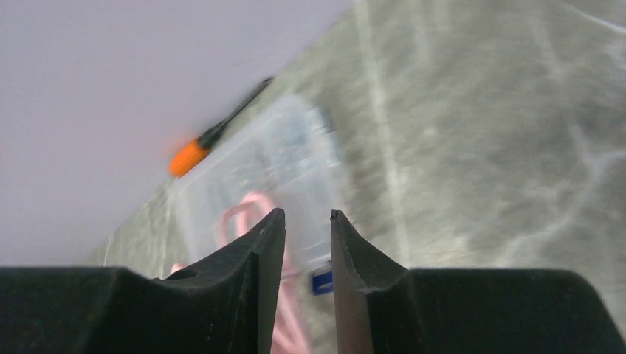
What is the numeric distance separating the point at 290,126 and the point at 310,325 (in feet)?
0.616

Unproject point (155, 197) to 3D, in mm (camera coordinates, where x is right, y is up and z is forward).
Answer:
(-244, -33, 476)

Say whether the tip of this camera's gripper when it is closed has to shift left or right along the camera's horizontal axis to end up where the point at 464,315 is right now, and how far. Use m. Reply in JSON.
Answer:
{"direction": "right", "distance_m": 0.020}

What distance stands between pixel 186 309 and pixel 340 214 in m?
0.090

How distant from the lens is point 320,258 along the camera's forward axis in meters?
0.288

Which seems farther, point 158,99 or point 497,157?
point 158,99

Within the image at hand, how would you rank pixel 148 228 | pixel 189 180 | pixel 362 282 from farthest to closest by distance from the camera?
1. pixel 148 228
2. pixel 189 180
3. pixel 362 282

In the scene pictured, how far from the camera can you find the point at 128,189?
450mm

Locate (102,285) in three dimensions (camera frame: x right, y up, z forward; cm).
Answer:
(-2.2, -1.1, 3.2)

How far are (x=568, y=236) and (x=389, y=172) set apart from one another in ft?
0.384

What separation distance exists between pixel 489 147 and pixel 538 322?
0.660 feet

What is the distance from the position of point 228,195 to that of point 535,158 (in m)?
0.295

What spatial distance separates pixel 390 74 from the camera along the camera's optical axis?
249 millimetres

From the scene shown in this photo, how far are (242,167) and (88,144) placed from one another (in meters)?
0.157

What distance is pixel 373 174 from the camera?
10.12 inches

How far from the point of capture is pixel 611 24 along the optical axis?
17.1cm

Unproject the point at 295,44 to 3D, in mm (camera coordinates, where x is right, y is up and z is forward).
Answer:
(-21, 121, 294)

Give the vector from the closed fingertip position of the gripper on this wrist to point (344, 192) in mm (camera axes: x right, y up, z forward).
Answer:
(27, 4, 124)

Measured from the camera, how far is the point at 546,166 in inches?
7.39

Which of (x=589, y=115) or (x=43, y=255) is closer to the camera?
(x=589, y=115)

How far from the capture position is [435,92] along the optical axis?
0.749ft

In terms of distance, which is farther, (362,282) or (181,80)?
(181,80)

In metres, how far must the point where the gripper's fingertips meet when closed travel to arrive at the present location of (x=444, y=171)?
0.121

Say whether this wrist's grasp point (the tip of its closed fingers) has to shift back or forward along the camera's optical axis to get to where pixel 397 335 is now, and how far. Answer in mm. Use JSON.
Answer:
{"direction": "back", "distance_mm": 113}

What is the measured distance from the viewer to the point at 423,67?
0.766ft

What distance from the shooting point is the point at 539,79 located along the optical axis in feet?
0.624

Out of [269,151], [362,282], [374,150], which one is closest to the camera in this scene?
[362,282]
